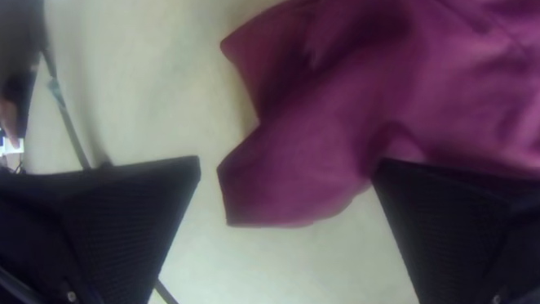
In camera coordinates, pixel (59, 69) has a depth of 254 millimeters.
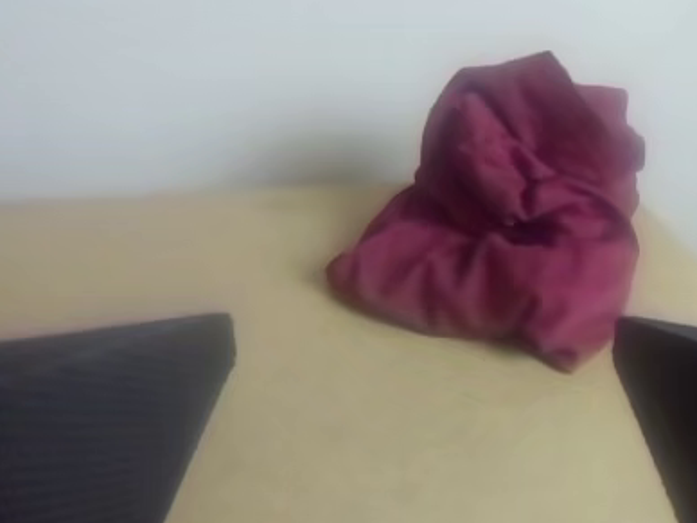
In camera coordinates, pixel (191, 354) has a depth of 96 millimeters.
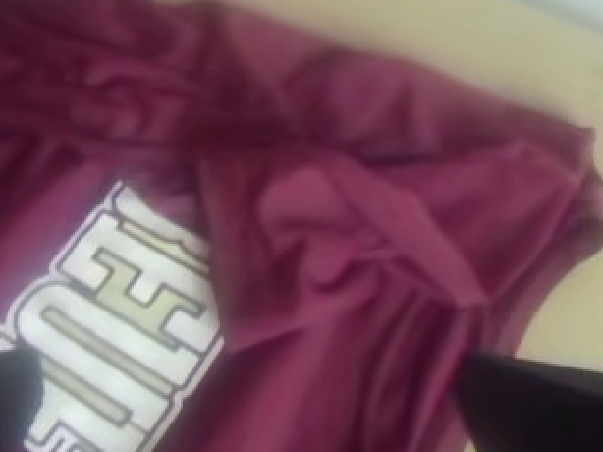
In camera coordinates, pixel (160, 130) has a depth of 340 millimeters.
